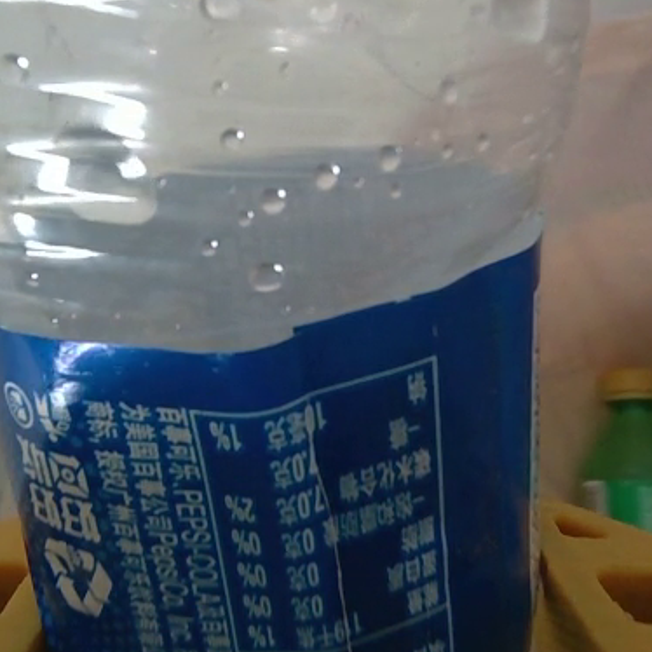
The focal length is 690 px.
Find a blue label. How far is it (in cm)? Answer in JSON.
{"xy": [288, 520], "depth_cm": 5.2}
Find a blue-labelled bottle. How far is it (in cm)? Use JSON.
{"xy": [250, 175], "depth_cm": 5.2}
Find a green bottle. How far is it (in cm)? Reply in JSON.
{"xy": [640, 475], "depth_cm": 35.2}
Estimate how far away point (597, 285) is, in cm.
34.8
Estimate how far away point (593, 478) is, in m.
0.368
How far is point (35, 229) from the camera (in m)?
0.053
